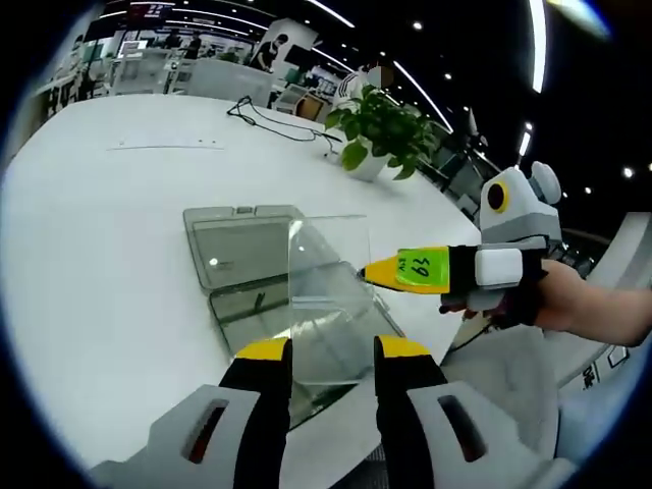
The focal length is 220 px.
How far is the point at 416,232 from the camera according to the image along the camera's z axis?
0.60 m

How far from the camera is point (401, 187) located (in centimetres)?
94.1

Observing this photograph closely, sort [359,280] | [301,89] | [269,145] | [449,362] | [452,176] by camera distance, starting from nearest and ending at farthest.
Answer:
1. [359,280]
2. [449,362]
3. [269,145]
4. [452,176]
5. [301,89]

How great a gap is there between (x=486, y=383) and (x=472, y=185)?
17.981 ft

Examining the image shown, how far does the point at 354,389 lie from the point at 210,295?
0.17 meters

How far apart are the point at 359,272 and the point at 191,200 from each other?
0.27 metres

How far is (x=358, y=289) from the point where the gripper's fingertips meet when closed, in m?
0.04

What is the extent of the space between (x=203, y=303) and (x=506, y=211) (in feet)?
0.95

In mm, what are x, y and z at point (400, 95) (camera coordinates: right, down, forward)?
(1714, -3645, 4179)

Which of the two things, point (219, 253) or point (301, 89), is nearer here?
point (219, 253)

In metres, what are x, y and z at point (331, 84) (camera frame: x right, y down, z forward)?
(0.010, -4.040, 4.371)

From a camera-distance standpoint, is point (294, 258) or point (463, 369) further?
point (463, 369)

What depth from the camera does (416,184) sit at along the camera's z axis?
1230 mm

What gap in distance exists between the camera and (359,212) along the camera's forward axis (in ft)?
1.63

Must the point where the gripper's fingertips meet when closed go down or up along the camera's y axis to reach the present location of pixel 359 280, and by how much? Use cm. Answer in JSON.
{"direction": "up", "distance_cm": 3.4}

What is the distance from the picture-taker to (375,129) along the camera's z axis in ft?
1.82

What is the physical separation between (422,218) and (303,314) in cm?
72.4

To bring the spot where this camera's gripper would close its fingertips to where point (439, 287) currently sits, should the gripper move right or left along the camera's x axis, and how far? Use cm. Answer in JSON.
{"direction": "right", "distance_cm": 5.8}

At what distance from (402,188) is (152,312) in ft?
3.25

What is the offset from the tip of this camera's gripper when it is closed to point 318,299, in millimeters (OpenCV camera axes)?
(-12, -23, 18)

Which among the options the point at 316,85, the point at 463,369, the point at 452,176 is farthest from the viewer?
the point at 316,85

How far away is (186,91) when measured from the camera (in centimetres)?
65.2

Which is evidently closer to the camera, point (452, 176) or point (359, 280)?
point (359, 280)

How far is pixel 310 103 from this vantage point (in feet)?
12.13

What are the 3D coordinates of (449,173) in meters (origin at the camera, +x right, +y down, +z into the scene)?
(1.176, -0.691, 1.824)

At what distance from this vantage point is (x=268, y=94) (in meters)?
0.95

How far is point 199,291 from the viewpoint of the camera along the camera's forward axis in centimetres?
18.5
